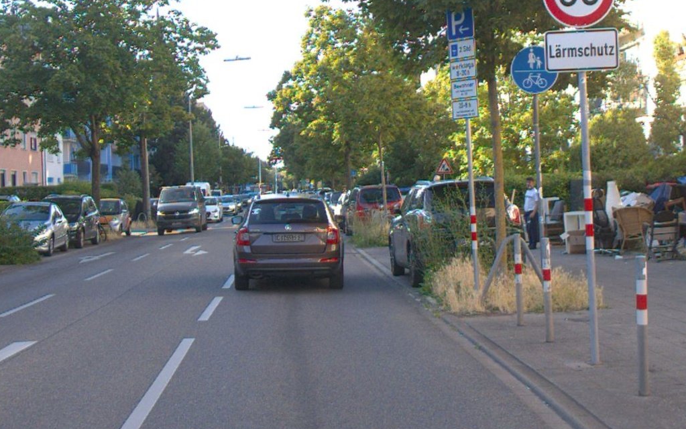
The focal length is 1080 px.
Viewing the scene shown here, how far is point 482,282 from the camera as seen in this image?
14309 millimetres

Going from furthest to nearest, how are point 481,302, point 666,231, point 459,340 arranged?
point 666,231, point 481,302, point 459,340

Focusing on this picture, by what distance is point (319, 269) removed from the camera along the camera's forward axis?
1593cm

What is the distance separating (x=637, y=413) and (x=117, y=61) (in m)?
33.8

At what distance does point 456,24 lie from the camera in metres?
13.4

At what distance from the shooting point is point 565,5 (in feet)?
29.3

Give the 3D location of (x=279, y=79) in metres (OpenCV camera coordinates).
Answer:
(-3.11, -6.35, 53.28)

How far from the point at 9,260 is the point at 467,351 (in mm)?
19925

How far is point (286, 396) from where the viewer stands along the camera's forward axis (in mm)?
7938

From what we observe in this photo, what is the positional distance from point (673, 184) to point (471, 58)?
11783 millimetres

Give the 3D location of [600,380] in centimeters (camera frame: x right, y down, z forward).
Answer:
(190, 117, 813)

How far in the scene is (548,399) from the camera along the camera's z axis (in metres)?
7.75

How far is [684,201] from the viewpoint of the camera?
70.4 feet

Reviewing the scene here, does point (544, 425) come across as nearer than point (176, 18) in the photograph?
Yes

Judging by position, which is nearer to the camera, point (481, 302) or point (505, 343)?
point (505, 343)

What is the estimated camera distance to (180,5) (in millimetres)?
40714

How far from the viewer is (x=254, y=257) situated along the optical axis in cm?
1587

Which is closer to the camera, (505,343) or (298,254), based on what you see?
(505,343)

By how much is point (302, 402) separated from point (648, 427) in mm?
2375

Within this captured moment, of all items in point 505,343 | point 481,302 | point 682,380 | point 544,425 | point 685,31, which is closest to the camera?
point 544,425

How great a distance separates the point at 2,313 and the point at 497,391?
8830mm

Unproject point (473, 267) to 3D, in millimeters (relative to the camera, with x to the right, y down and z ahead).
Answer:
(1703, 658, 14308)

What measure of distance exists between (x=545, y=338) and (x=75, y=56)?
3004 centimetres
